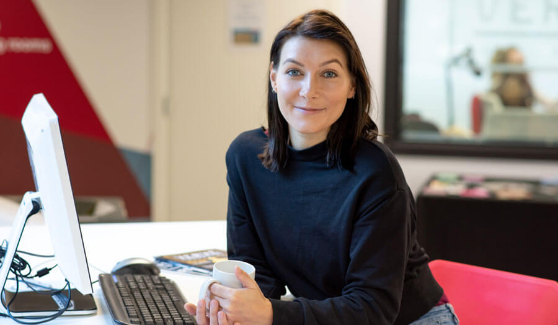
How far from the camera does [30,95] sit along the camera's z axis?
167 inches

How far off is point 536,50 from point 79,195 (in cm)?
330

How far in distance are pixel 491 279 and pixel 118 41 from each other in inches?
139

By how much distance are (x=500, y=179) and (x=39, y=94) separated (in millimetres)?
3028

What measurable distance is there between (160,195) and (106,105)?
77cm

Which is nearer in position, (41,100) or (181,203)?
(41,100)

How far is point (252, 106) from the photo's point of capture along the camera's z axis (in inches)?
174

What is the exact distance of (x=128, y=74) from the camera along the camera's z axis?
174 inches

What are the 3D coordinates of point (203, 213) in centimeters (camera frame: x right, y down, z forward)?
(-57, 39, 457)

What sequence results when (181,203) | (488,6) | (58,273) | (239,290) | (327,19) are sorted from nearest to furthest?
(239,290), (327,19), (58,273), (488,6), (181,203)

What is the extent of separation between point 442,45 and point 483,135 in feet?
2.13

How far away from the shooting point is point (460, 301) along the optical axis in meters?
1.56

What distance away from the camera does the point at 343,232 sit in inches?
51.6

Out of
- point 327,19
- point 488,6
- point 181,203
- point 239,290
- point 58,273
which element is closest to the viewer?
point 239,290

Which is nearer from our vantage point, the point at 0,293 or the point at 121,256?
the point at 0,293

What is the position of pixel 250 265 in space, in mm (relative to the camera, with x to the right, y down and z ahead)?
(-54, 197, 1153)

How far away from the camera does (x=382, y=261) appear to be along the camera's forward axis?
1243 mm

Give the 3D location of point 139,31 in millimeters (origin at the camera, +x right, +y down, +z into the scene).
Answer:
(-1016, -958, 4406)

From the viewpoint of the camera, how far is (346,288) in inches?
50.3

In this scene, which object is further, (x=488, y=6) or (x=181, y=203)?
(x=181, y=203)

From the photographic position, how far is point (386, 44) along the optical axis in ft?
13.0

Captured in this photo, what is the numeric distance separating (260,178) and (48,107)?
542 millimetres

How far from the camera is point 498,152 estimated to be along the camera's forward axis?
386 centimetres
